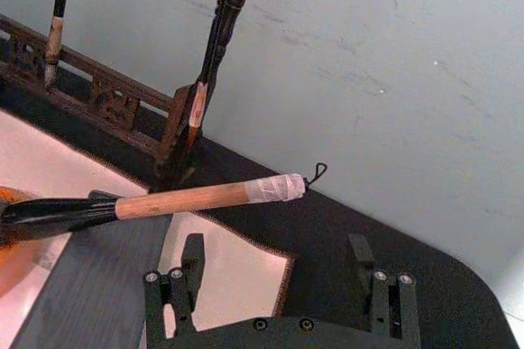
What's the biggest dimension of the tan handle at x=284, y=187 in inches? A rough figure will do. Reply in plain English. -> The true length of the tan handle at x=284, y=187, not its pixel size, is 5 inches.
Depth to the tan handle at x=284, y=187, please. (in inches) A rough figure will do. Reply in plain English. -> The estimated depth of the tan handle at x=284, y=187 from the camera is 8 inches.
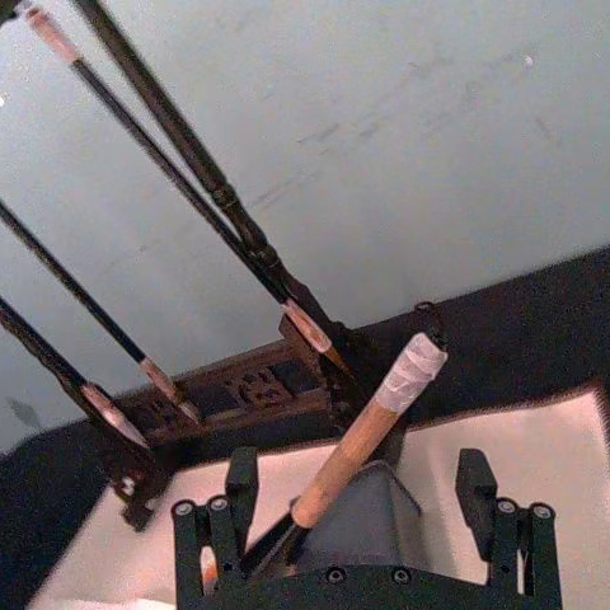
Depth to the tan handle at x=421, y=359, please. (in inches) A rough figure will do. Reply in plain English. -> The estimated depth of the tan handle at x=421, y=359 from the camera is 7 inches.
